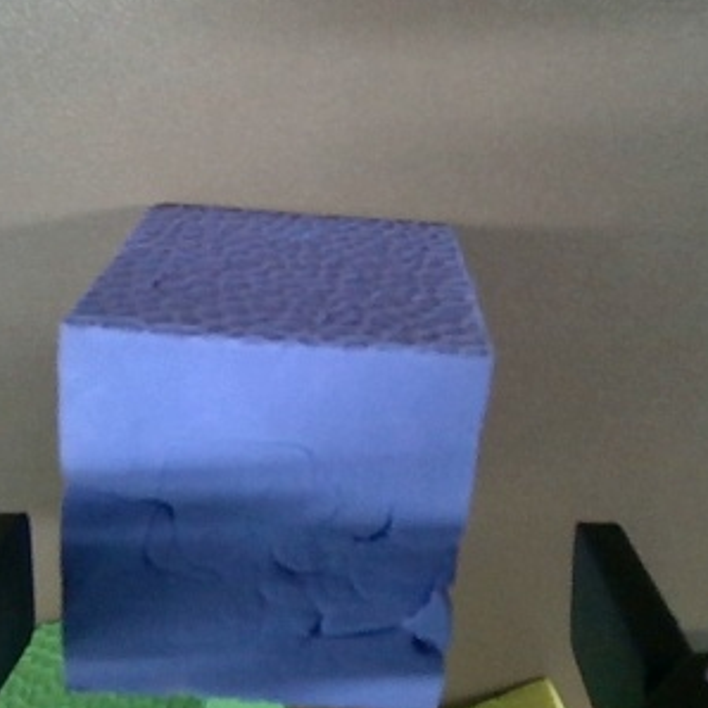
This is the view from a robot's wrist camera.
Query: The purple block — real length?
Result: 8.2 cm.
Query: Does the purple block surpass 14 cm in width?
Result: No.
Query: depth from camera for the purple block
Result: 12.6 cm.
